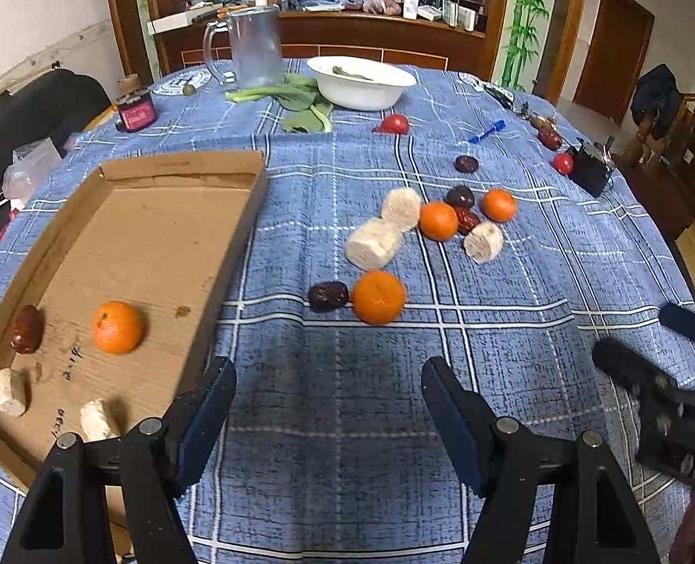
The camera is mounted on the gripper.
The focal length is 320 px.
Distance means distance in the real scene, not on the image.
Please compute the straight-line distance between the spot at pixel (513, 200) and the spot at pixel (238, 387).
27.4 cm
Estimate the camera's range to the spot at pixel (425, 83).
48.1 cm
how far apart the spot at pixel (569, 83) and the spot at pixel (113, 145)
482.2 cm
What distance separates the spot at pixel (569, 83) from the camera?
281.8 cm
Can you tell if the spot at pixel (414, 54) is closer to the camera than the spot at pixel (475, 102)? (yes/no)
no
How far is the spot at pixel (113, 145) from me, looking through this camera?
33.6 cm
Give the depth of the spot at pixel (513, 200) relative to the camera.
26.1 cm
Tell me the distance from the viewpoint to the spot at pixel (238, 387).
17.2 cm
